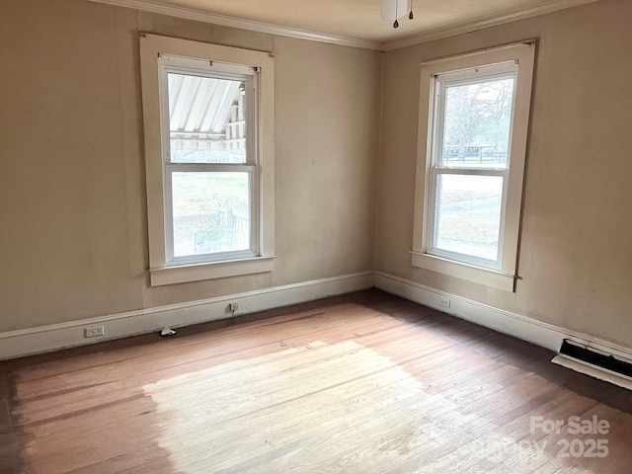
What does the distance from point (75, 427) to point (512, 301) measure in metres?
3.27

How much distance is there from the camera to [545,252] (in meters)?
3.53

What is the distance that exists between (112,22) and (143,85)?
0.48 metres

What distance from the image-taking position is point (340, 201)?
480 centimetres

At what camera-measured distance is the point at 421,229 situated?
454 cm

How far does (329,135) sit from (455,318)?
2.16 meters

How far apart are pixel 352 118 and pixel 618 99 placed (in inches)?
93.9

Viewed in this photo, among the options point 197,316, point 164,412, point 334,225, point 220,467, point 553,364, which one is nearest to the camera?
point 220,467

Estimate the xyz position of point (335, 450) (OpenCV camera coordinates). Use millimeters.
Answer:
(98, 1084, 2312)

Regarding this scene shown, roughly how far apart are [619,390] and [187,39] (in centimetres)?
403

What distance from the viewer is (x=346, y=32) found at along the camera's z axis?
4285 millimetres

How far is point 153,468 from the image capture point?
2.17 meters

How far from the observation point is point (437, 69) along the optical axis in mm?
4211

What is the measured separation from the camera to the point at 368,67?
4766 mm

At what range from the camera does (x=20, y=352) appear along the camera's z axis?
331 centimetres

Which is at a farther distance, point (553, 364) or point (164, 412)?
point (553, 364)

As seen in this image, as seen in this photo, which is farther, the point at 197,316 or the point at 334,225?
the point at 334,225

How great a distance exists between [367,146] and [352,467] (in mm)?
3444

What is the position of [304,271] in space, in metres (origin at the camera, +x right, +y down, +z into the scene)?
(-0.12, 0.35, 4.66)

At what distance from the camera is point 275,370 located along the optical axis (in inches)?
125

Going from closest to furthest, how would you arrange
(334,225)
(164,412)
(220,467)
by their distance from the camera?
1. (220,467)
2. (164,412)
3. (334,225)

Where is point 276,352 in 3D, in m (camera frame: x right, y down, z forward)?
(-0.30, 0.88, 3.47)

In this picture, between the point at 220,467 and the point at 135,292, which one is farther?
the point at 135,292
